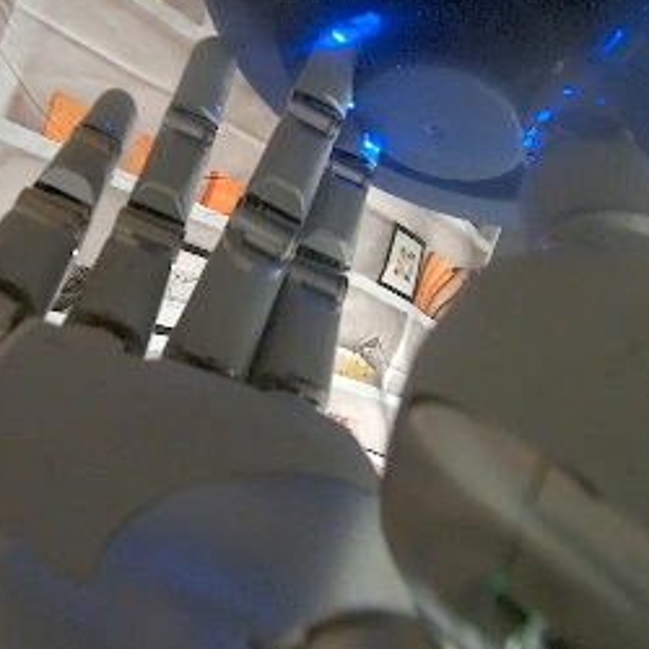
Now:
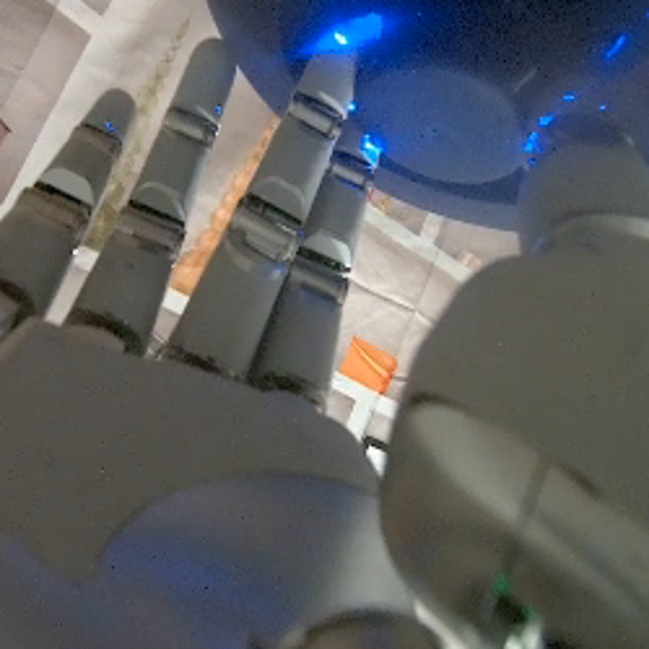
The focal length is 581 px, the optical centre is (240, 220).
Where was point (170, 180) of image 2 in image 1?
moved
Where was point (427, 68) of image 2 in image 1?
moved
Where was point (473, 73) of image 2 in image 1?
moved
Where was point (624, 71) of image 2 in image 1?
moved
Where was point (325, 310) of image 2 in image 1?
on the gripper
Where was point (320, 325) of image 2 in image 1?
on the gripper
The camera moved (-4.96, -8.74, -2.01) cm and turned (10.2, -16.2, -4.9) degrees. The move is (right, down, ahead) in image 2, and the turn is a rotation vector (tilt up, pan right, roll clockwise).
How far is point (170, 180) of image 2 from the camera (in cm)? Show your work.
Same point in image 1: it moved, so can't triangulate
Depth ≈ 12.7 cm
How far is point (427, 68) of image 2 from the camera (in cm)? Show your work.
Same point in image 1: it moved, so can't triangulate
Depth ≈ 12.5 cm
